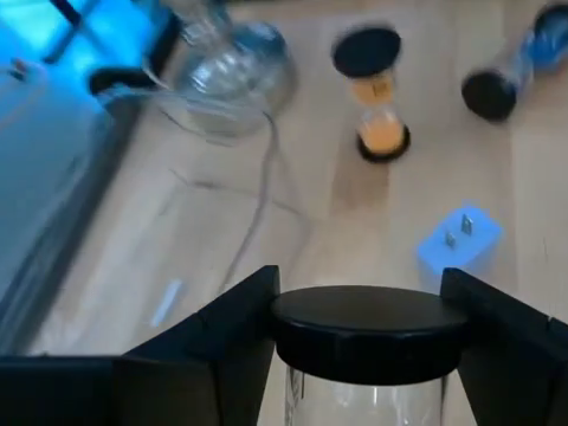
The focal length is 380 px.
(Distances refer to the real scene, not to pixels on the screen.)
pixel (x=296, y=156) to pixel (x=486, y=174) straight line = 16 centimetres
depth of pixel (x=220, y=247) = 33 centimetres
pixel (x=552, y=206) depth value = 25 centimetres
